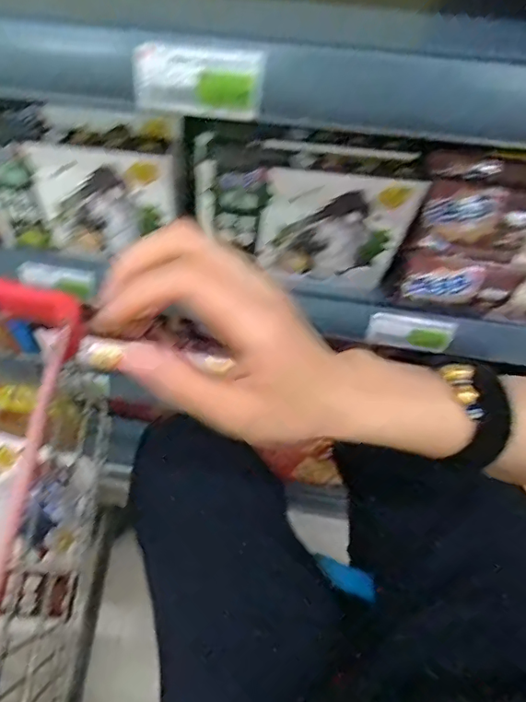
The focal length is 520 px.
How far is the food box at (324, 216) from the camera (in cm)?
47.5
